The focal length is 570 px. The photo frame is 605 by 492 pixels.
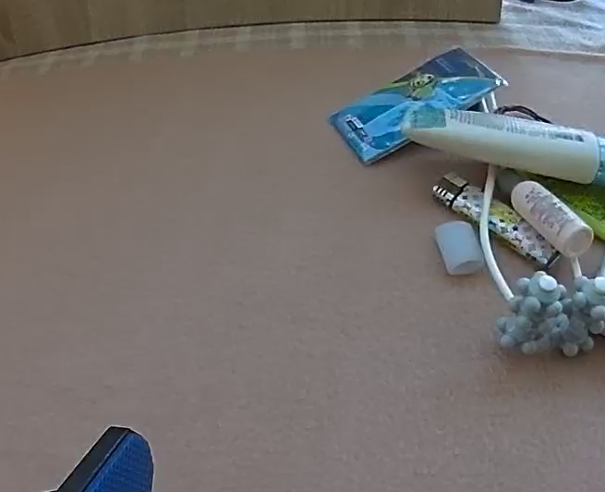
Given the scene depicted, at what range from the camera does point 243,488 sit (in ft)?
0.75

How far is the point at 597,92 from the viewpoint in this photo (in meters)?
0.39

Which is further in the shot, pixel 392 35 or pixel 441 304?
pixel 392 35

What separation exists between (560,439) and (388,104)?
0.24 m

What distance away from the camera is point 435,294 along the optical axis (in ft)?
0.93

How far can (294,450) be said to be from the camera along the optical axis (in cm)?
23.8

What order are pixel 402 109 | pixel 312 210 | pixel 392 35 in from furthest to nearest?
1. pixel 392 35
2. pixel 402 109
3. pixel 312 210

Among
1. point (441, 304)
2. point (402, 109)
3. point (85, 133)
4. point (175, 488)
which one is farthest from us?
point (85, 133)

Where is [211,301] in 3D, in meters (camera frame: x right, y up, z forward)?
(-0.047, -0.029, 0.294)

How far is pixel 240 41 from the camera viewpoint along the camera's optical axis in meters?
0.47

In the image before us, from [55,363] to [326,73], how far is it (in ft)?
0.92

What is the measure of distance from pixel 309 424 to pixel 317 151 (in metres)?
0.18

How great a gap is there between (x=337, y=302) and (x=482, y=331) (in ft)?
0.24

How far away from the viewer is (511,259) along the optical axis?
293 mm

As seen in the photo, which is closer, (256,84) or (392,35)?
(256,84)

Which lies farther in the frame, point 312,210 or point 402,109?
point 402,109

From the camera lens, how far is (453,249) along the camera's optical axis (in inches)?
11.41

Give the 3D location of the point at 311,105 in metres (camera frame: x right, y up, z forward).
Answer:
(0.005, 0.099, 0.396)

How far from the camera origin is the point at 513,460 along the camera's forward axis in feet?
0.73

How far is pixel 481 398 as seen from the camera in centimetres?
24.5

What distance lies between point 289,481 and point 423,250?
5.61 inches

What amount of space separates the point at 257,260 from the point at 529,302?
0.15 metres

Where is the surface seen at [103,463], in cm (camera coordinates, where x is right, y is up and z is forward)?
(-3.7, -3.9, 9.5)
